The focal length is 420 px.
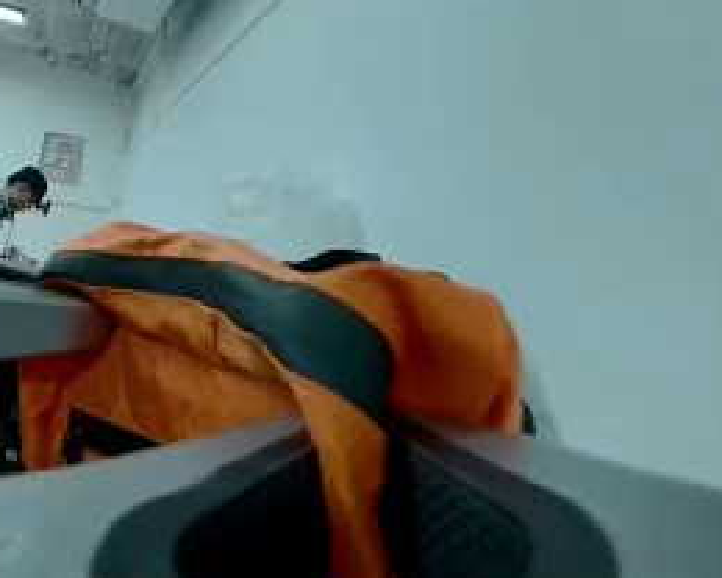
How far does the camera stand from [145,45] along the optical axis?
3.491m

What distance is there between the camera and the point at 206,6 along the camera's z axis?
2.174 meters

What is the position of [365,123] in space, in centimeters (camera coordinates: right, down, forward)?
(1.0, -39.5, 94.9)

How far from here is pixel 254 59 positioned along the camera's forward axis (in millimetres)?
1514

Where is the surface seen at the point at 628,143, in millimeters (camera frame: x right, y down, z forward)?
(375, -189, 498)

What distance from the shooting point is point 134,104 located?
12.745ft

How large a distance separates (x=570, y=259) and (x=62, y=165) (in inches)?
195.54

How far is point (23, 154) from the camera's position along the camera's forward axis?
3561 millimetres

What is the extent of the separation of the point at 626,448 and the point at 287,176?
0.795 m

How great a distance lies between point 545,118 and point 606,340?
1.153 feet

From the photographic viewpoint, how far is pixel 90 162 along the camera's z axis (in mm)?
4011

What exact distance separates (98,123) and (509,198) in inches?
193.36

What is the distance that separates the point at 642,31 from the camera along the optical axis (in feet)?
1.516

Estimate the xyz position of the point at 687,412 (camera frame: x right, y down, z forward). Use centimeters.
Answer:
(39.9, 16.9, 44.7)

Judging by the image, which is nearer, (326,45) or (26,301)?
(26,301)

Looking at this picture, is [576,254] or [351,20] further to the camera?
[351,20]

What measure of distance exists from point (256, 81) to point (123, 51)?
3.402 meters

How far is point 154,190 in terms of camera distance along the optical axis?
2697mm

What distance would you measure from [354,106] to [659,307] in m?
0.811

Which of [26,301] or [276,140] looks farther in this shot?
[276,140]

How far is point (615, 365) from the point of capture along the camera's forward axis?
522 millimetres

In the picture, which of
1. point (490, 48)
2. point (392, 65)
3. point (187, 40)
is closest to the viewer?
point (490, 48)

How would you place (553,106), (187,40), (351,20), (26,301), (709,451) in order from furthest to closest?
(187,40)
(351,20)
(553,106)
(709,451)
(26,301)
